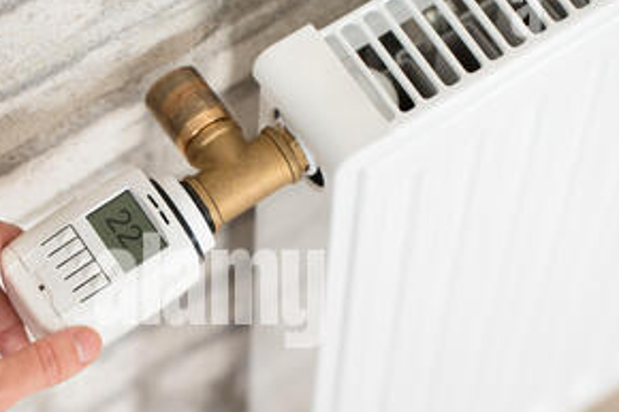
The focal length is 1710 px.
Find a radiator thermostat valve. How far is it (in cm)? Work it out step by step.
Position in the image: (148, 220)
Opposite edges: (24, 321), (282, 127)
Size in the image = sqrt((282 - 24)**2 + (321 - 127)**2) = 323 px
Physical size ~ 13.3 cm
Distance from the camera = focal length * physical size / size in the image = 1710 * 13.3 / 323 = 70.4 cm
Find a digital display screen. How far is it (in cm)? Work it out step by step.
Position in the image: (127, 231)
Opposite edges: (105, 203), (148, 257)
Size in the image = sqrt((148 - 105)**2 + (257 - 203)**2) = 69 px
Physical size ~ 2.8 cm
Distance from the camera = focal length * physical size / size in the image = 1710 * 2.8 / 69 = 69.4 cm
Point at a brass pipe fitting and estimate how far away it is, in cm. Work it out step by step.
Position in the image: (223, 148)
Opposite edges: (154, 84), (272, 193)
Size in the image = sqrt((272 - 154)**2 + (193 - 84)**2) = 161 px
Physical size ~ 6.7 cm
Distance from the camera = focal length * physical size / size in the image = 1710 * 6.7 / 161 = 71.2 cm
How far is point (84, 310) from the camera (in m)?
0.69
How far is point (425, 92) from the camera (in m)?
0.71
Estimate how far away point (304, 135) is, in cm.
70.2
